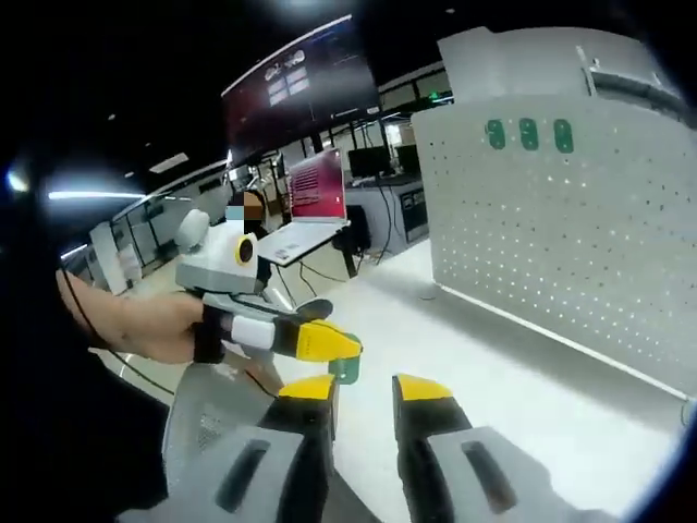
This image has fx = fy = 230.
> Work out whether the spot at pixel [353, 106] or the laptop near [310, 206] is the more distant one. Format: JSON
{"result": "laptop near [310, 206]"}
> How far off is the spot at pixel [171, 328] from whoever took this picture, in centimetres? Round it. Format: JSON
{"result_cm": 14}
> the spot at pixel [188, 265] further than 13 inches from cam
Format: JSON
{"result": false}
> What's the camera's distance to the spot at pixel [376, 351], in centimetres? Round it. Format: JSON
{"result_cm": 38}
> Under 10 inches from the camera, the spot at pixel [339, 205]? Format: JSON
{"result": false}
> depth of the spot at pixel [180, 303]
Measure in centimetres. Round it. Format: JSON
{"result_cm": 15}
